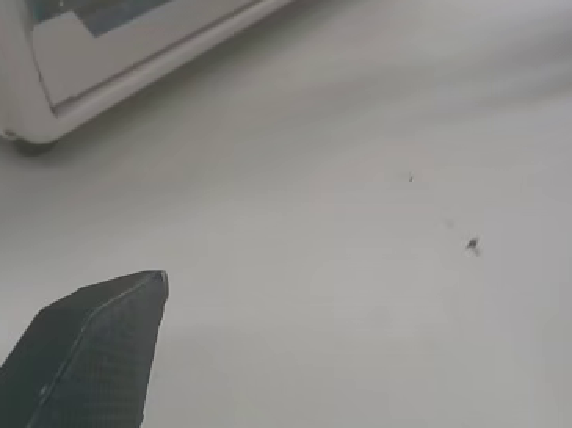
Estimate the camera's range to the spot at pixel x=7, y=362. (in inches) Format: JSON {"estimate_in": 2.7}
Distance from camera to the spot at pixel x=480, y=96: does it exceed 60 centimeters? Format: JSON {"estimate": false}
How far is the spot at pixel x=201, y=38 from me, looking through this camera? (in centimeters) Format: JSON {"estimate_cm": 26.6}
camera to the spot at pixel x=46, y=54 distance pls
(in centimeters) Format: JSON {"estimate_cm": 21.9}
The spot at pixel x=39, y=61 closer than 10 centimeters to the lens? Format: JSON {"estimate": false}
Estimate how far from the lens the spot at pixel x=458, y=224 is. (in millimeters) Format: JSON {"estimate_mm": 217}
